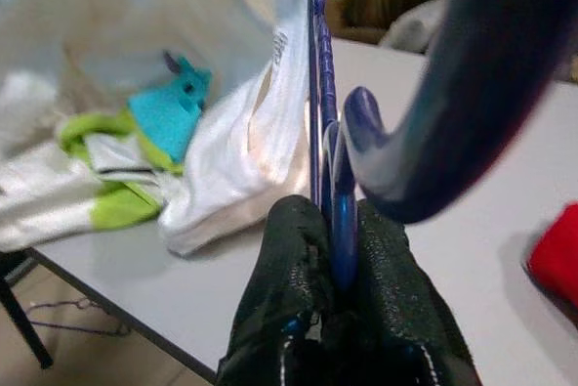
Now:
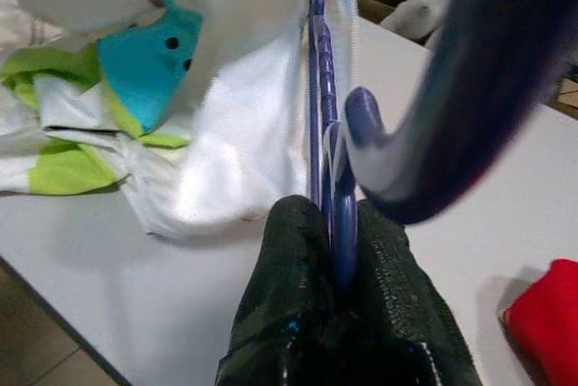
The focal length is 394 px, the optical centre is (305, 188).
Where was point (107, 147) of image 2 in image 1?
[148, 181]
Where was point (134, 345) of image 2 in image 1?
[194, 332]
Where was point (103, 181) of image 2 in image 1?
[148, 210]
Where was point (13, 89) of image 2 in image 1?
[69, 151]
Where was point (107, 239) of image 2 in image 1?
[160, 256]
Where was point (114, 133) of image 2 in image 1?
[150, 170]
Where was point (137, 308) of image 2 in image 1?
[192, 304]
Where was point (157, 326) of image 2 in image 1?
[211, 315]
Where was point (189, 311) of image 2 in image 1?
[236, 300]
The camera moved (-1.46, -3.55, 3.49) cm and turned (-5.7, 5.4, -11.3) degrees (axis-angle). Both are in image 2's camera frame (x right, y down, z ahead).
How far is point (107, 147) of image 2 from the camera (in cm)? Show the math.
Match in image 1: (148, 181)
Lens distortion: small
Corrected for the turn = (148, 181) rotated by (5.7, -5.4, 11.3) degrees = (110, 104)
Parallax in y = 104 - 147 = -43 px
Pixels from centre = 104 - 188 = -84 px
Depth = (focal length × move down - pixels from centre × move ahead) / parallax = (394 × (-3.55) - (-84) × 3.49) / (-43) = (-1398.7 - (-293.16)) / (-43) = -1105.54 / (-43) = 25.7 cm
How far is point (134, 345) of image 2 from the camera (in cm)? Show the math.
Match in image 1: (194, 332)
Lens distortion: small
Corrected for the turn = (194, 332) rotated by (5.7, -5.4, 11.3) degrees = (134, 265)
Parallax in y = 265 - 345 = -80 px
Pixels from centre = 265 - 188 = 77 px
Depth = (focal length × move down - pixels from centre × move ahead) / parallax = (394 × (-3.55) - 77 × 3.49) / (-80) = (-1398.7 - 268.73) / (-80) = -1667.43 / (-80) = 20.8 cm
